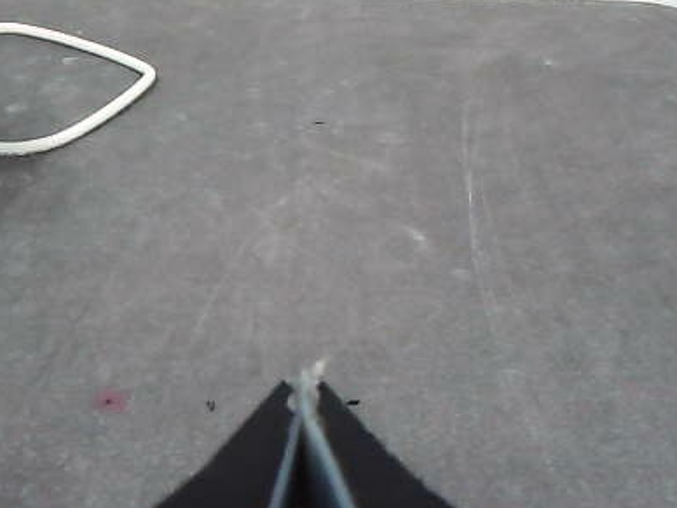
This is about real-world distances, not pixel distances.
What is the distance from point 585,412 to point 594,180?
194mm

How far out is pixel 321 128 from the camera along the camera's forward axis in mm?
489

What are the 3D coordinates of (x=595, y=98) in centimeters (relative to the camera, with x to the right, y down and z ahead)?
(18.2, -11.0, 56.2)

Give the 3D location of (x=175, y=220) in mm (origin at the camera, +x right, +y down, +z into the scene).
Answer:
(-81, -17, 388)

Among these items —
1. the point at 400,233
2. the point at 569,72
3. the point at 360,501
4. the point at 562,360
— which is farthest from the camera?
the point at 569,72

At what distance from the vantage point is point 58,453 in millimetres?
264

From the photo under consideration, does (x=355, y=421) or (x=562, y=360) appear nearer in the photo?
(x=355, y=421)

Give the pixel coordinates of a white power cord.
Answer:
(9, 149)

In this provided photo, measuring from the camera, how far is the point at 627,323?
0.348 meters

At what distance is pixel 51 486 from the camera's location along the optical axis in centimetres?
25.3

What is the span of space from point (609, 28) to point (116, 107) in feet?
1.461

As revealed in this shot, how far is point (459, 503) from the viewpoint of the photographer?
261 mm

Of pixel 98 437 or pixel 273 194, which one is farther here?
pixel 273 194

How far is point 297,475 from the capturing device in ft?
0.372

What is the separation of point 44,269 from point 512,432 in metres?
0.210

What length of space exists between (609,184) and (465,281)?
14.3 cm

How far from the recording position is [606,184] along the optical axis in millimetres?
455

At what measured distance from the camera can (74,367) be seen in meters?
0.297
